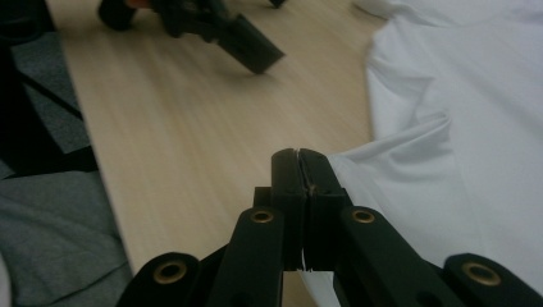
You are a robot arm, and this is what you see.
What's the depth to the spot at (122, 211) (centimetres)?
14.2 centimetres

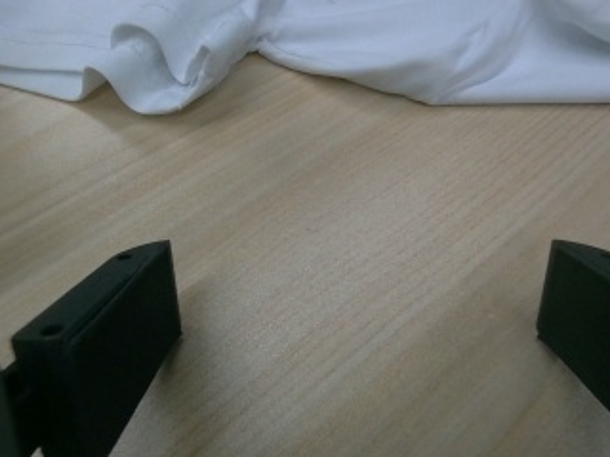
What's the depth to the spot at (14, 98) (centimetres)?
14.8 centimetres

